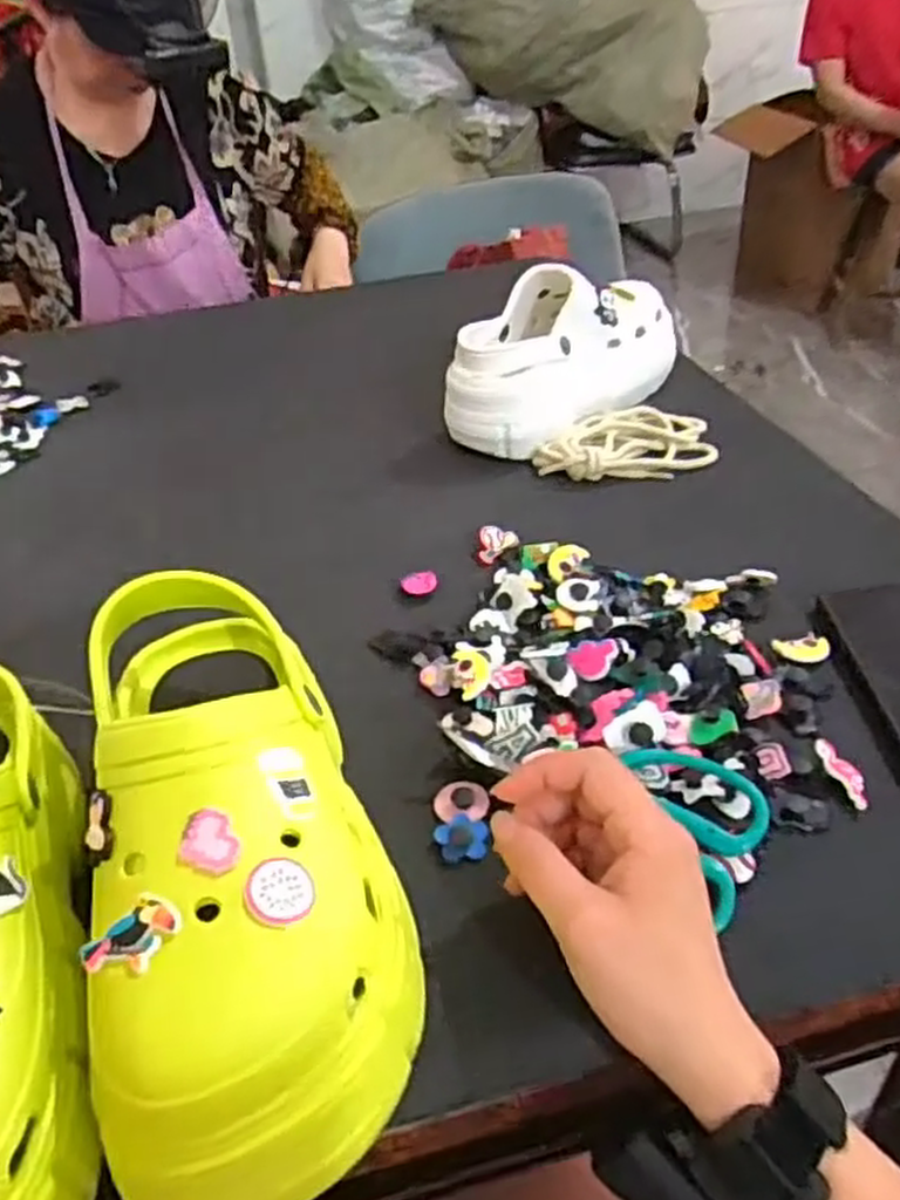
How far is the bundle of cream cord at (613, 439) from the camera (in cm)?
73.1
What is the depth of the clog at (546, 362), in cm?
77.1
